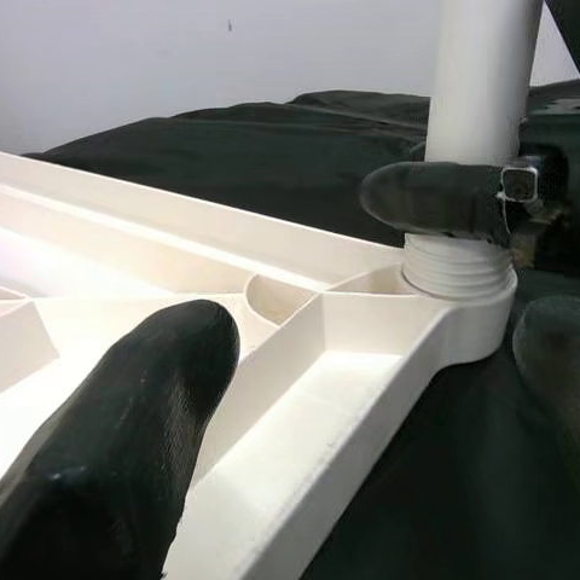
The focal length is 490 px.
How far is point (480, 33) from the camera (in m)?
0.171
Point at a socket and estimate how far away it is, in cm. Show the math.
Location: (459, 272)
Opposite edges: (403, 261), (512, 276)
Span in pixels = sqrt((512 - 403)^2 + (276 - 261)^2) = 110 px
Actual span ≈ 4.9 cm
Depth = focal length * actual span / span in pixels = 490 * 4.9 / 110 = 21.8 cm
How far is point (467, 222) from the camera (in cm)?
17.8
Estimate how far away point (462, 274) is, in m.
0.207
